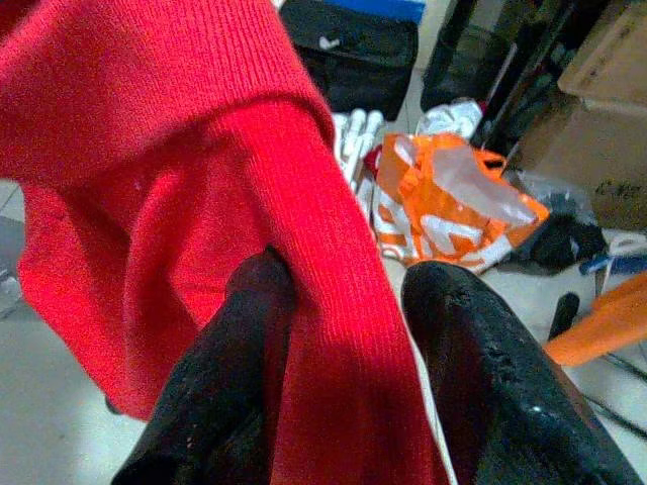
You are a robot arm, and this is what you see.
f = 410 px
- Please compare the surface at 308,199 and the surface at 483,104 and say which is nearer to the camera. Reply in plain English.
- I'd say the surface at 308,199.
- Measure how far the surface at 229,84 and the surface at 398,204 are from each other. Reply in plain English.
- Approximately 81.8cm.
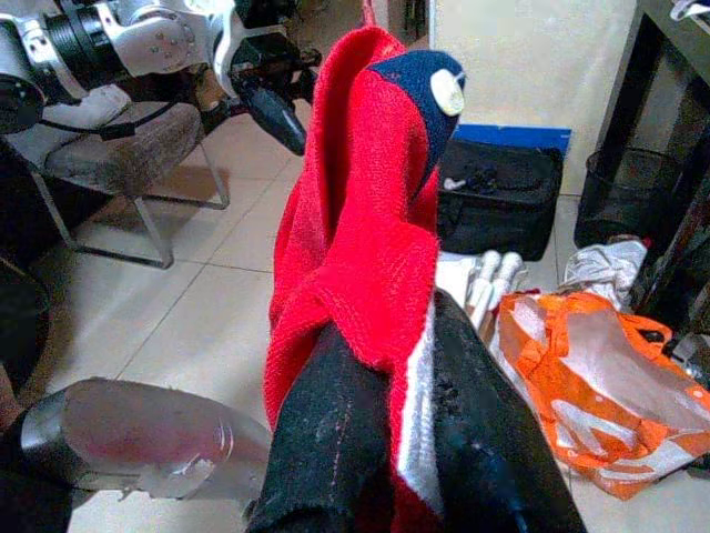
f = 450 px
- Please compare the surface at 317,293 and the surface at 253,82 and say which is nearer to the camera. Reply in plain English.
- I'd say the surface at 317,293.
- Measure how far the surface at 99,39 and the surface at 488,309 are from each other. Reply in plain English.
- Approximately 88.5cm.
